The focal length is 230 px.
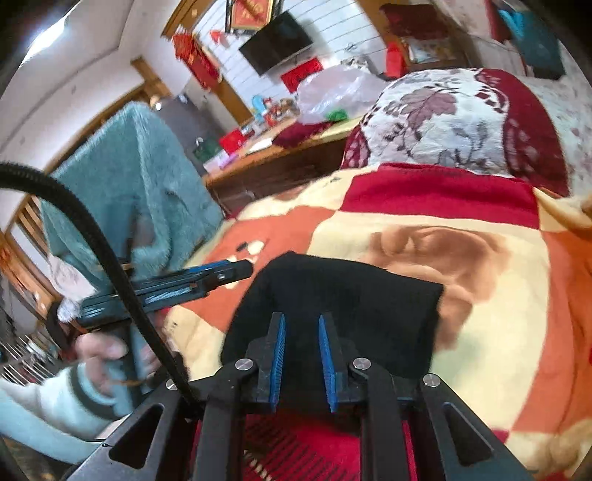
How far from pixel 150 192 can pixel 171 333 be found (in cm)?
35.6

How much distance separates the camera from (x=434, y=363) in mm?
160

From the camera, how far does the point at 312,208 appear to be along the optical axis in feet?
1.265

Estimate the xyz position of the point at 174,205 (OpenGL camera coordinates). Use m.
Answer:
(-0.313, 0.144, -0.507)

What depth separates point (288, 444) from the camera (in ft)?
0.555

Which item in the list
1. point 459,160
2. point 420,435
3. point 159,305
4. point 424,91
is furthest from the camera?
point 424,91

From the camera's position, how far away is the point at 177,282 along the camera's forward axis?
15.7cm

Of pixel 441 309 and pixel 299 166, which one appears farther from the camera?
pixel 299 166

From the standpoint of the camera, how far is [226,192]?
4.427ft

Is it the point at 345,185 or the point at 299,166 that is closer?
the point at 345,185

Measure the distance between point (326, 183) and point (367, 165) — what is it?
115 millimetres

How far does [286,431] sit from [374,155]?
0.503m

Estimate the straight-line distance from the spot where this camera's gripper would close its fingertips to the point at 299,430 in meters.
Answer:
0.135

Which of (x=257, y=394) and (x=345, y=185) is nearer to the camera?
(x=257, y=394)

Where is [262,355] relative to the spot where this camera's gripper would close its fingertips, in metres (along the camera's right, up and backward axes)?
(-0.015, 0.000, 0.046)

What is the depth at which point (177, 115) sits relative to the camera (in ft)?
6.865

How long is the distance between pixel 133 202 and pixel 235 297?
1.474 ft

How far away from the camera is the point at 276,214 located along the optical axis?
474mm

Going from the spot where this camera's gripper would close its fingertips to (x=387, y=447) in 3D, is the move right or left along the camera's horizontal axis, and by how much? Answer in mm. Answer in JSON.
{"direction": "right", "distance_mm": 22}

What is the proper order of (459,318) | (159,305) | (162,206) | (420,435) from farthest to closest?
(162,206) > (459,318) > (159,305) > (420,435)

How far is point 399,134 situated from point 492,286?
356 mm

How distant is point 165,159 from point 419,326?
25.18 inches

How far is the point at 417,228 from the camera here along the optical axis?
24.7 centimetres

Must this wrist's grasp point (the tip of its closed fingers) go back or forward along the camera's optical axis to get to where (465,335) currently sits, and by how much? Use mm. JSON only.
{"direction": "forward", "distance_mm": 28}

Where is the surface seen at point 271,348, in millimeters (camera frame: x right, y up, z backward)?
(-11, -35, -86)

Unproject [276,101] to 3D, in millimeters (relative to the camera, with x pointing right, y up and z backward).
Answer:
(-232, 1763, -2046)

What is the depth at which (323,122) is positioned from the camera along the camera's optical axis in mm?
733
